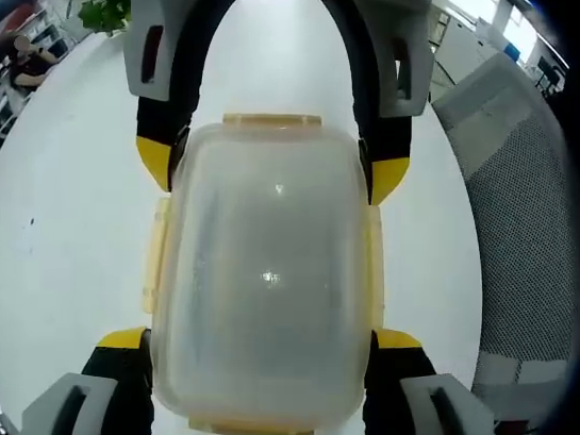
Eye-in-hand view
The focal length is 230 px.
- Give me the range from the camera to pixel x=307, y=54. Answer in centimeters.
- 27.5 centimeters.
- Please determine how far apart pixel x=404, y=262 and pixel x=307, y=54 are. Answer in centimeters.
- Just about 30.8 centimeters.
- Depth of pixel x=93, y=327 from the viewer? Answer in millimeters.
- About 133 millimeters from the camera.
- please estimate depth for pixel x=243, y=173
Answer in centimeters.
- Depth: 15.0 centimeters.
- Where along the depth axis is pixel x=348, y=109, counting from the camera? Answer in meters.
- I'd estimate 0.232 meters.
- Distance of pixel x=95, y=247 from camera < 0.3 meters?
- yes
